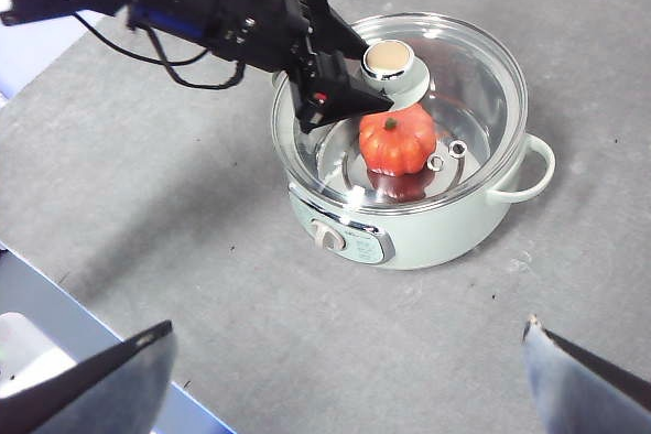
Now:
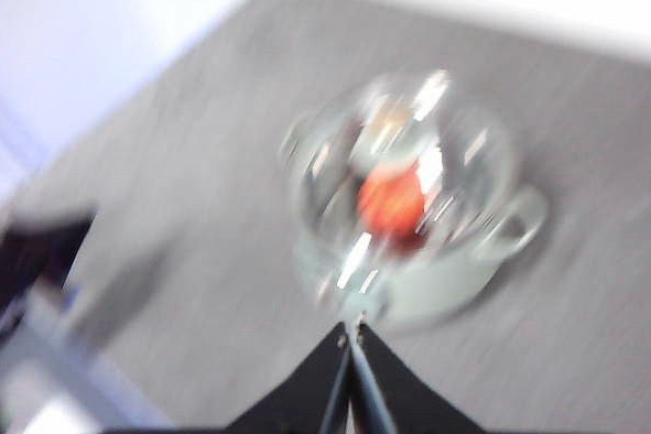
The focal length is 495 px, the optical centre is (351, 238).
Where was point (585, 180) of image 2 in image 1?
[599, 116]
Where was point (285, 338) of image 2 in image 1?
[281, 286]
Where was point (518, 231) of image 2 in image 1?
[533, 174]
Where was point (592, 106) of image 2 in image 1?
[608, 35]
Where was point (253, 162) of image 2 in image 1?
[240, 95]
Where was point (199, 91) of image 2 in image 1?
hidden
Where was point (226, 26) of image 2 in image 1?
out of view
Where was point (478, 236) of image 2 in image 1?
[491, 179]
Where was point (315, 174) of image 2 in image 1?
hidden
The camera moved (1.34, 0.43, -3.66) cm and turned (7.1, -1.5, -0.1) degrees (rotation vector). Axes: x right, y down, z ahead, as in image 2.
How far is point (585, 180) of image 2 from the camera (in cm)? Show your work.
Same point in image 1: (599, 116)
Lens distortion: small
Corrected for the turn = (599, 116) rotated by (-7.1, 1.5, 0.1) degrees = (610, 179)
Parallax in x = 610 - 585 = 25 px
Pixels from centre = 610 - 351 = 259 px
Depth = (focal length · move right - pixels from centre · move ahead) / parallax = (495 · 1.34 - 259 · (-3.66)) / 25 = (663.3 - (-947.94)) / 25 = 1611.24 / 25 = 64.4 cm
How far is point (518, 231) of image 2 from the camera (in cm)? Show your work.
Same point in image 1: (533, 174)
Lens distortion: small
Corrected for the turn = (533, 174) rotated by (-7.1, 1.5, 0.1) degrees = (546, 236)
Parallax in x = 546 - 518 = 28 px
Pixels from centre = 546 - 351 = 195 px
Depth = (focal length · move right - pixels from centre · move ahead) / parallax = (495 · 1.34 - 195 · (-3.66)) / 28 = (663.3 - (-713.7)) / 28 = 1377 / 28 = 49.2 cm
